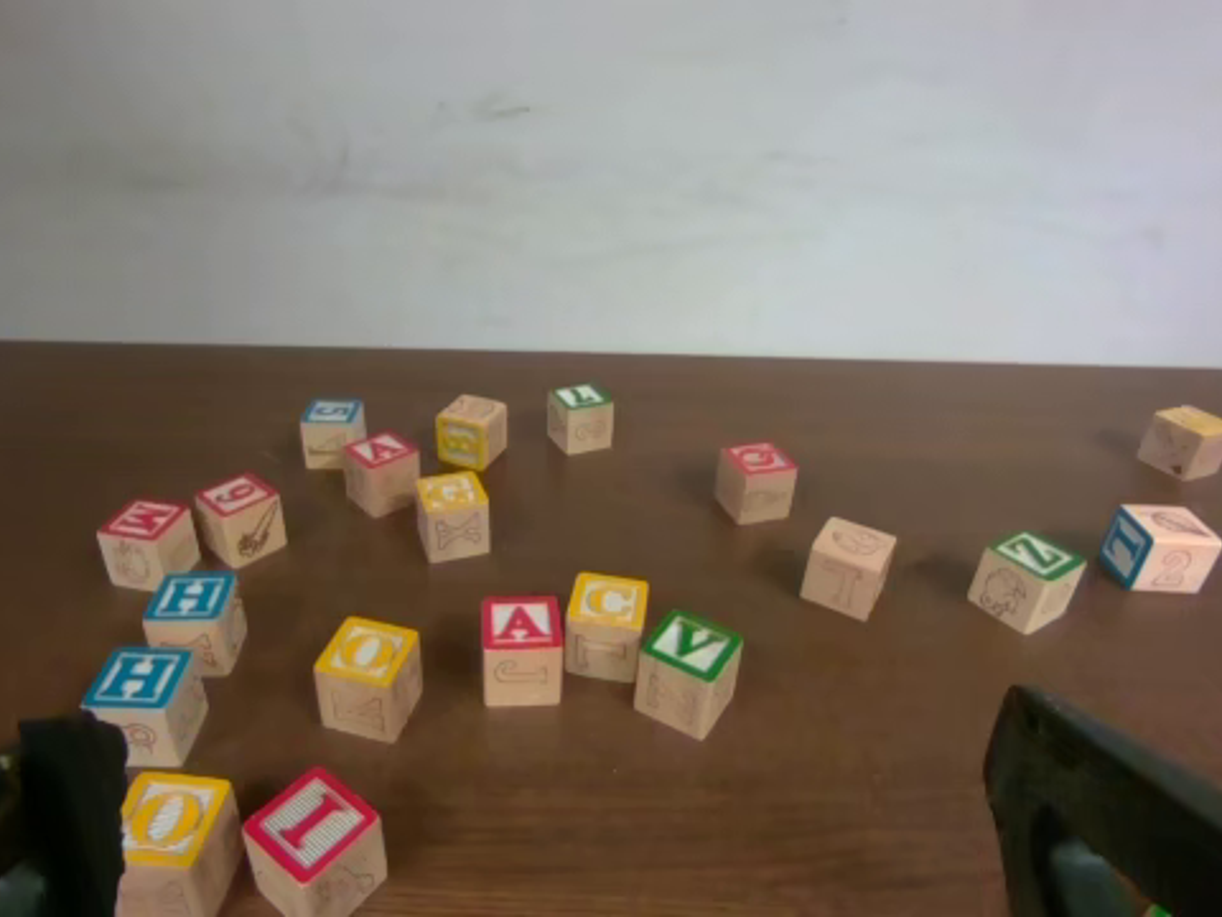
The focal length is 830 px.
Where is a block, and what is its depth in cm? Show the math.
Location: (367, 666)
Edges: (355, 731), (381, 625)
Apparent size = √((381 − 355)² + (731 − 625)²) = 109 px
Physical size ≈ 4.0 cm
Depth = focal length × physical size ÷ apparent size = 830 × 4.0 ÷ 109 = 30.5 cm
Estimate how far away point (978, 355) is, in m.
0.61
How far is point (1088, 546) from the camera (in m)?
0.42
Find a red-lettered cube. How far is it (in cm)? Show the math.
Location: (148, 538)
Edges: (106, 558), (193, 529)
Apparent size = √((193 − 106)² + (558 − 529)²) = 92 px
Physical size ≈ 3.9 cm
Depth = focal length × physical size ÷ apparent size = 830 × 3.9 ÷ 92 = 35.2 cm
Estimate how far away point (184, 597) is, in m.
0.33
